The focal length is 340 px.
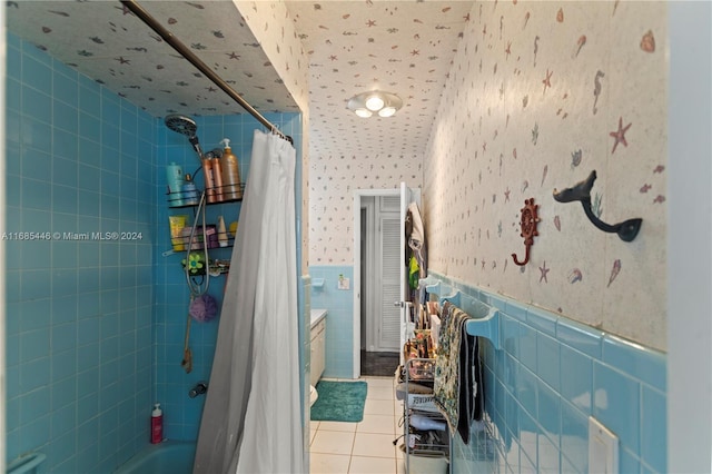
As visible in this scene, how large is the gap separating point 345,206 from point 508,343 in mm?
2853

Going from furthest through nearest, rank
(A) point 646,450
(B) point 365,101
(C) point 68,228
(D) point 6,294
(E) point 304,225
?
(B) point 365,101
(E) point 304,225
(C) point 68,228
(D) point 6,294
(A) point 646,450

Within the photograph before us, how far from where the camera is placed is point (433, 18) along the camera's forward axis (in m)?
1.43

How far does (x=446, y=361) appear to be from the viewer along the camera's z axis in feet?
4.03

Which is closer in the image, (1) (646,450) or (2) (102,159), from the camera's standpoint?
(1) (646,450)

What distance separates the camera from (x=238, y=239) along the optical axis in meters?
1.47

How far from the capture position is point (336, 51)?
169cm

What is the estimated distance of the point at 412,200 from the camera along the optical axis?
11.1 ft

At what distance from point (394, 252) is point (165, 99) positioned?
10.8 feet

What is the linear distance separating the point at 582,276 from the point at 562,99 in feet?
1.12

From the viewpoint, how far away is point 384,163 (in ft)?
11.9

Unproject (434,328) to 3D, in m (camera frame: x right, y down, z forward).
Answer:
(0.42, 0.50, 1.85)

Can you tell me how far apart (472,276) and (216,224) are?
4.06 ft

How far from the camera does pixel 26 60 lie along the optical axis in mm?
1124

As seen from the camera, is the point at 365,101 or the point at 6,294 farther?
the point at 365,101

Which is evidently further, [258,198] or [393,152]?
[393,152]

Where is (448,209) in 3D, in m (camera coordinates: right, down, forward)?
(0.52, -0.15, 1.91)

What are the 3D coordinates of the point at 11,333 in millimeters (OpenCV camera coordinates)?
(-1096, 306, 1086)

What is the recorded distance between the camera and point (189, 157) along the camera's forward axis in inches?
69.4

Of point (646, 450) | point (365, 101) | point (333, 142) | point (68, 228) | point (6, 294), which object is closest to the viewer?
point (646, 450)

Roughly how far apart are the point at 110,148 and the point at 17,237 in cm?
55

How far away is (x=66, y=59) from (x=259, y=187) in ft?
2.61

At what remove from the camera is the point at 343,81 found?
2.01 metres
